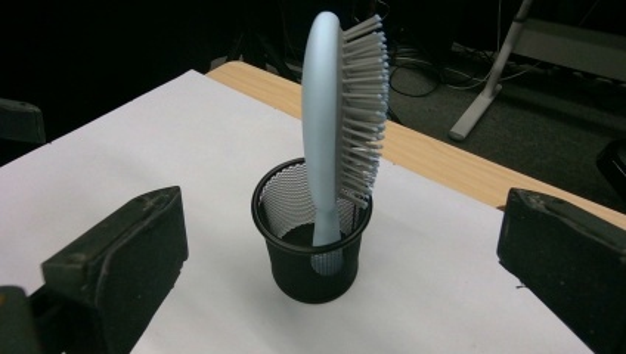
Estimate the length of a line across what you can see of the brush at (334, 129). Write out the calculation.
Actual span ~ 3.8 cm
Endpoints: (303, 129), (383, 129)
Span in the image = 383 - 303 = 80 px
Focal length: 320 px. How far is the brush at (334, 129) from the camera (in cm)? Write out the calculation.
Depth = focal length * actual span / span in the image = 320 * 3.8 / 80 = 15.2 cm
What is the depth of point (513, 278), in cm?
29.4
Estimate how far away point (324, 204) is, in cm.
18.4
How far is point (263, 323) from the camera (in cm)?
27.4
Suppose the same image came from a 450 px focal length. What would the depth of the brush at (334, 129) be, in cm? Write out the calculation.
Depth = focal length * actual span / span in the image = 450 * 3.8 / 80 = 21.4 cm
